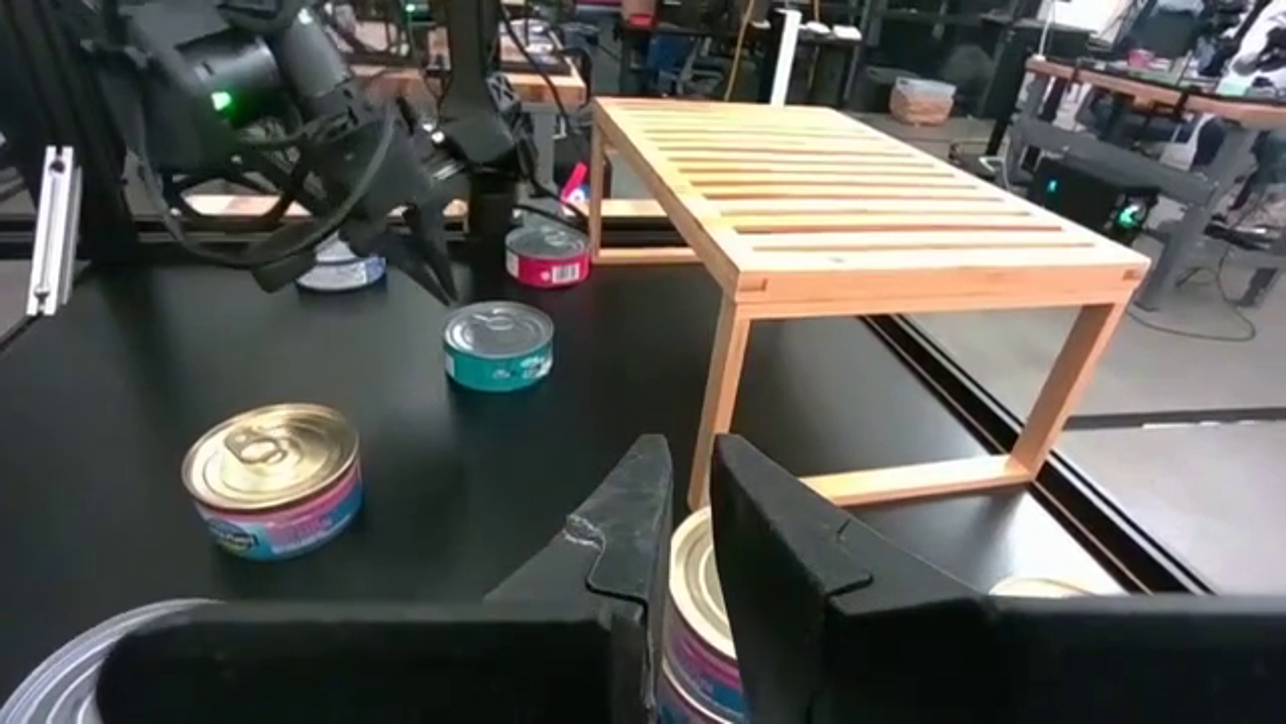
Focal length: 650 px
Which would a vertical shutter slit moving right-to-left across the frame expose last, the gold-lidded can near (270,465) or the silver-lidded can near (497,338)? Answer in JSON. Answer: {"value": "the gold-lidded can"}
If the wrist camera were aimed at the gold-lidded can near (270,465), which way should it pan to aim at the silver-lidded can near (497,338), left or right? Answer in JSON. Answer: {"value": "right"}
